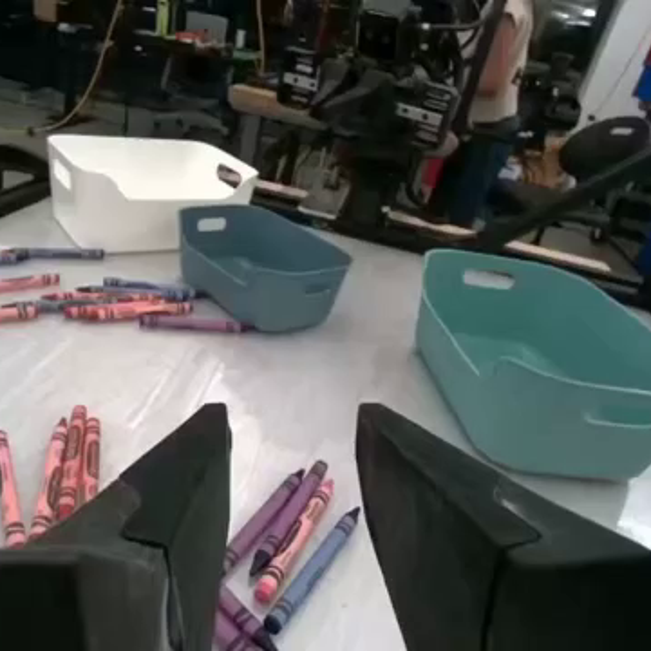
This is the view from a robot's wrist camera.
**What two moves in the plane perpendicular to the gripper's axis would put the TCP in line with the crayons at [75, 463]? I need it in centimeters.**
9.6 centimeters to the left and 11.4 centimeters down.

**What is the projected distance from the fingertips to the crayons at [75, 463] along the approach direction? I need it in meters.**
Approx. 0.167 meters.

